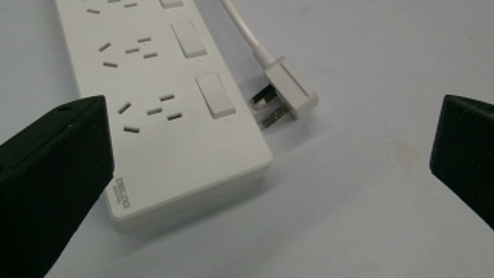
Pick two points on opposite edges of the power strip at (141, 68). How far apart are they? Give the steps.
Physical size ≈ 8.3 cm
Opposite edges: (78, 85), (218, 49)
Size in the image = √((218 - 78)² + (85 - 49)²) = 145 px
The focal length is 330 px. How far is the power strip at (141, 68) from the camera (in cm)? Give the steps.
Distance = focal length × physical size / size in the image = 330 × 8.3 / 145 = 18.9 cm
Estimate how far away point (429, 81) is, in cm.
27.0
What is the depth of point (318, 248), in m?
0.18
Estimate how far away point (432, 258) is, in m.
0.19
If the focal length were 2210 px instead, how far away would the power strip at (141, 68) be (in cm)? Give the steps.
Distance = focal length × physical size / size in the image = 2210 × 8.3 / 145 = 126.5 cm
